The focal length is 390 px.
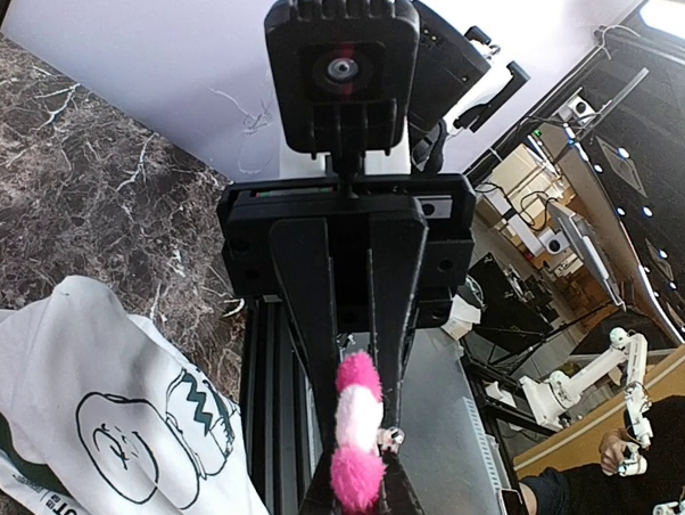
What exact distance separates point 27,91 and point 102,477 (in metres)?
0.57

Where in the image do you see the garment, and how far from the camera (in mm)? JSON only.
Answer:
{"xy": [120, 422], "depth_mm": 168}

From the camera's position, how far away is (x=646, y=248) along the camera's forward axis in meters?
4.68

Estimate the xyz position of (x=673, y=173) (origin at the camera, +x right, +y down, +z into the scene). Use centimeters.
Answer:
(373.1, -94.8, 323.3)

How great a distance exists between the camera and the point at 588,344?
8.548 ft

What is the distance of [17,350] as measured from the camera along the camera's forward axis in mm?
166

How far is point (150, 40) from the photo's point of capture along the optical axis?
0.56m

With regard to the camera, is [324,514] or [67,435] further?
[67,435]

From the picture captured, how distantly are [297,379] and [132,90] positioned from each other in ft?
1.93

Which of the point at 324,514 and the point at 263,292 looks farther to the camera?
the point at 263,292

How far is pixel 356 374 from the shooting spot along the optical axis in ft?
0.31

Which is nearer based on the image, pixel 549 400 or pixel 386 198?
pixel 386 198

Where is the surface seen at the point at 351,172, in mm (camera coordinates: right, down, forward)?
(3, -33, 151)

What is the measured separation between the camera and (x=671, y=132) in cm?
288.0

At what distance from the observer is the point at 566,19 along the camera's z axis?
0.58 metres

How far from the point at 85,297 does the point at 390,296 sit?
5.27 inches

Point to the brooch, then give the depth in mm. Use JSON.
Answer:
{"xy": [356, 433], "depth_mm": 78}

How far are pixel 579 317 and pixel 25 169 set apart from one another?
5173 millimetres

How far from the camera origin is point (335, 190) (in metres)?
0.15
